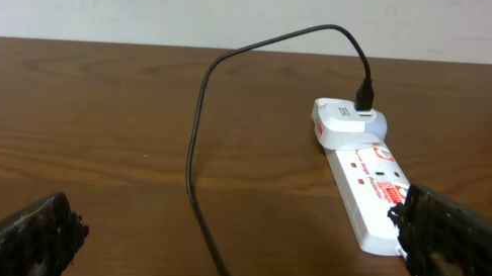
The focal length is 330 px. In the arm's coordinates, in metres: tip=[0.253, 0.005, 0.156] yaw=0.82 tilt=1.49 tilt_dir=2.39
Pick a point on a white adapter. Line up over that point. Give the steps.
White adapter: pixel (373, 183)
Spot straight below the gripper: below the picture
Offset right in the picture ≈ 0.135 m
Offset up in the picture ≈ 0.159 m
Picture right, in the arm's axes = (cos(yaw), sin(yaw)) = (cos(0.82), sin(0.82)) = (0.682, 0.731)
Picture up, in the arm's axes = (-sin(yaw), cos(yaw)) = (-0.731, 0.682)
Move = offset right * picture right + offset up * picture up = 0.135 * (0.682, 0.731) + 0.159 * (-0.731, 0.682) = (-0.024, 0.207) m
New position = tip + move = (0.253, 0.005) + (-0.024, 0.207) = (0.229, 0.212) m
Distance to move = sqrt((-0.024)^2 + 0.207^2) = 0.208 m
Lined up before moving (within 0.02 m)? 0.208 >= 0.02, so no
